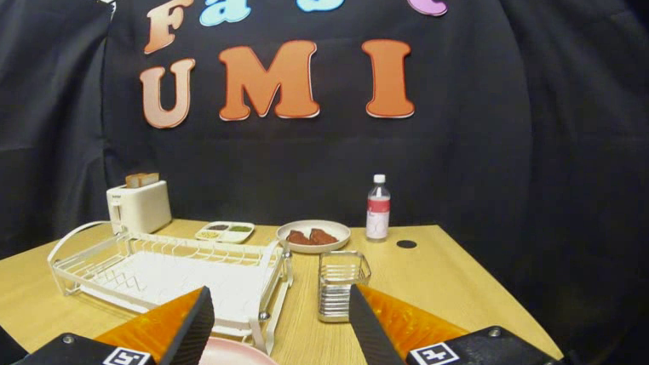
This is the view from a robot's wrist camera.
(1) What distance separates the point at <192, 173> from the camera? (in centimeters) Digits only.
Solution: 90.3
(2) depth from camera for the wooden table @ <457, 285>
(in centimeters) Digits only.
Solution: 44.2
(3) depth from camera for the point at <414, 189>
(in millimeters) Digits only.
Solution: 838
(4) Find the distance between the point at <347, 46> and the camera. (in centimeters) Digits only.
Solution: 77.1
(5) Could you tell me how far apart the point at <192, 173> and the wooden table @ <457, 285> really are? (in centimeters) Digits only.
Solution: 88.5
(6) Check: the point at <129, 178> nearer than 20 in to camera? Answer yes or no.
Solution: No.
